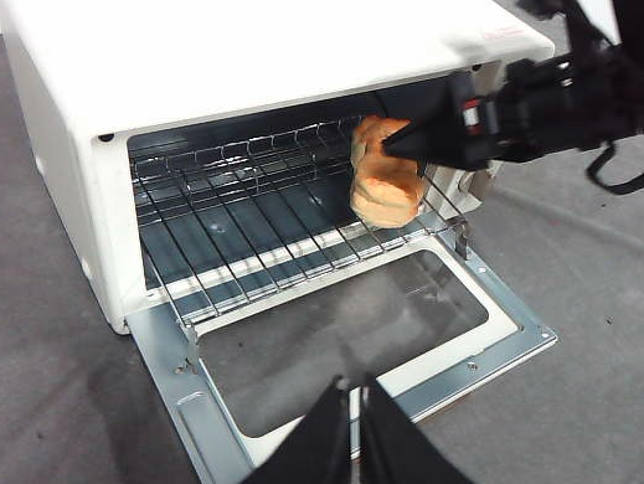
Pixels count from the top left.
<question>Let me know the depth of the spot at (233, 350). (in m)</question>
<answer>It's roughly 0.438 m from the lens.</answer>
<question>How far does the open door located at (359, 323) sit from the spot at (138, 277) in m?</question>
<answer>That's roughly 0.186 m.</answer>
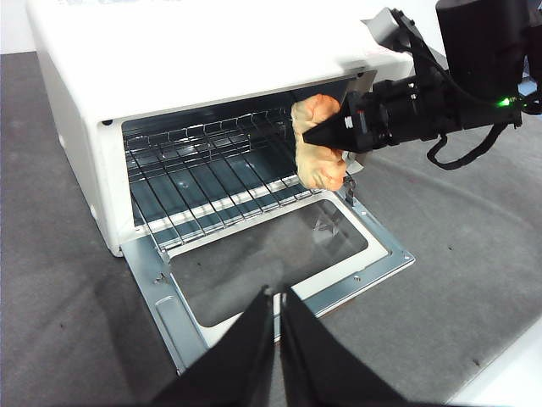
<question>Let me know the depth of the door located at (255, 255). (in m)</question>
<answer>It's roughly 0.463 m from the lens.</answer>
<question>How far does the bread located at (318, 156) sit from the door located at (255, 255) in m?</question>
<answer>That's roughly 0.145 m.</answer>
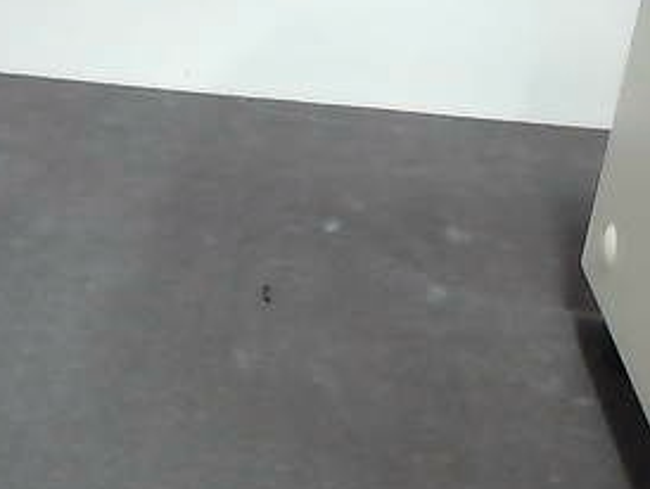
<question>Let me know the depth of the spot at (58, 259). (in m)</question>
<answer>It's roughly 0.473 m from the lens.</answer>
<question>How far does the spot at (568, 475) sit from the spot at (29, 475) in m?</question>
<answer>That's roughly 0.177 m.</answer>
